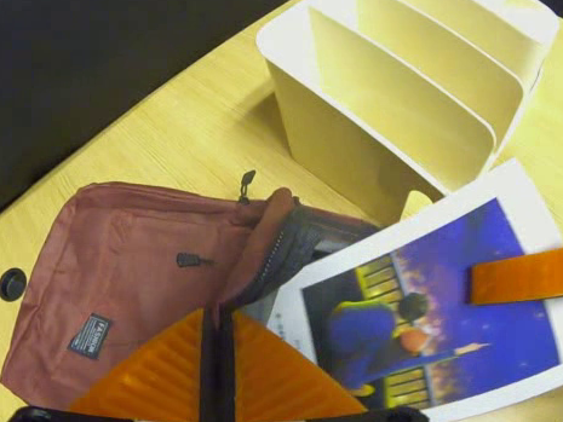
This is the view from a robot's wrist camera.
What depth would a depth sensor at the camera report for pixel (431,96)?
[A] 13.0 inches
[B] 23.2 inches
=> A
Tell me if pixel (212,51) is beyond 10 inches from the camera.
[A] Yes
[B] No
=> A
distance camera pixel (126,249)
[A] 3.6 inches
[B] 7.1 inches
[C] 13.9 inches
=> C
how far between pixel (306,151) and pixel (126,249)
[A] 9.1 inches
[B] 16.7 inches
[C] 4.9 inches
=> A
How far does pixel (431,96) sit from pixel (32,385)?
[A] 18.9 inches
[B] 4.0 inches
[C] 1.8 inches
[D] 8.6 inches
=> A
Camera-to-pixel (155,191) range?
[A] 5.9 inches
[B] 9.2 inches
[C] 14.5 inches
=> C
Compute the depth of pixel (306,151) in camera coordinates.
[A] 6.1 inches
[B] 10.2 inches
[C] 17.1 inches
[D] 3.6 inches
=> C
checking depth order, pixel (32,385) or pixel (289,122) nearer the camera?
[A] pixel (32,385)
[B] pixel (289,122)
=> A
